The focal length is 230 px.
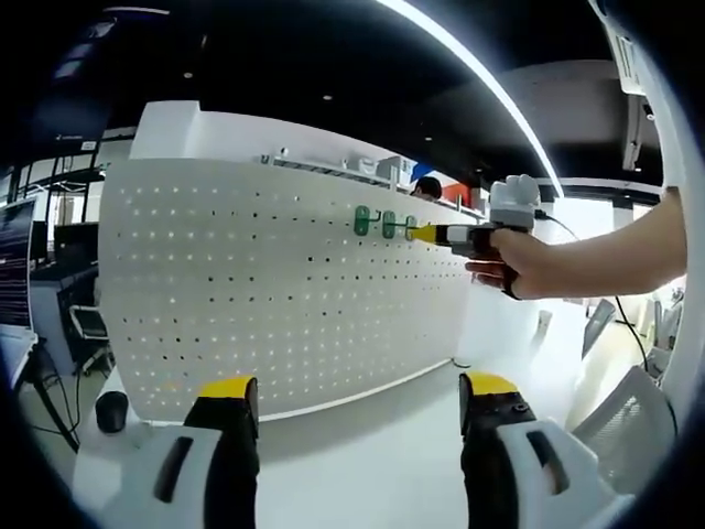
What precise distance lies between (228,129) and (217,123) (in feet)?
0.573

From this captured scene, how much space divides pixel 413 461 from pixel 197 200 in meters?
0.434

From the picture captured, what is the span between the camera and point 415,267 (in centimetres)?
41.5

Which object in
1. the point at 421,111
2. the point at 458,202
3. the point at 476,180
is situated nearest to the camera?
the point at 421,111

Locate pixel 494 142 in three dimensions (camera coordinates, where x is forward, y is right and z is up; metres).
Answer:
(2.770, 2.138, 1.970)

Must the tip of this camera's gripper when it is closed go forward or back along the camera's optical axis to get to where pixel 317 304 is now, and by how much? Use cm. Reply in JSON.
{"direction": "forward", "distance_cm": 19.6}

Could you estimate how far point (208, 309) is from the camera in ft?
0.786

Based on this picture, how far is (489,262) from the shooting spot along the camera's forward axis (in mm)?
303

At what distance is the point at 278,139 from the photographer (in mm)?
2446

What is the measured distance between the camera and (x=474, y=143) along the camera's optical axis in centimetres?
291.6

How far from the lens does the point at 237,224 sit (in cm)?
24.6

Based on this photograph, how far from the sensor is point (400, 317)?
0.415 m

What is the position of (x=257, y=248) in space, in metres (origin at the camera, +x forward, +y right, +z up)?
(0.264, -0.120, 0.025)

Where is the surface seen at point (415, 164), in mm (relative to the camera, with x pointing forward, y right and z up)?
(3700, 1036, 1829)

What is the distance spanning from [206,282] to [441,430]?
1.332ft

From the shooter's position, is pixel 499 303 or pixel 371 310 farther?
pixel 499 303

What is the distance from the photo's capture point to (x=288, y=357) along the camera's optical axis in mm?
307

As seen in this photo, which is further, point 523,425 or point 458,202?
point 458,202

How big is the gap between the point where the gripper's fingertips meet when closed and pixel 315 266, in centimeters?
20.1

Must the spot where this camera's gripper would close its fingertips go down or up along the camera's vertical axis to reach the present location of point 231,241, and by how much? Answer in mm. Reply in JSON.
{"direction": "up", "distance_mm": 83}

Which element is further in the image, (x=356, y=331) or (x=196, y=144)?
(x=196, y=144)

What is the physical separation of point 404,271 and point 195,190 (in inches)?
13.54

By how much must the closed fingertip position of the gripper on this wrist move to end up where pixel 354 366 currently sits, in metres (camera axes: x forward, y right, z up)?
(0.250, -0.002, -0.115)

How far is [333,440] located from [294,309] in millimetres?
207

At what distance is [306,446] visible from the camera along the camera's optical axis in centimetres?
25.6

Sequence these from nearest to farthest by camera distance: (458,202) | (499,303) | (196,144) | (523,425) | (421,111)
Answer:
(523,425), (499,303), (196,144), (421,111), (458,202)

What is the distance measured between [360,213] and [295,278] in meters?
0.132
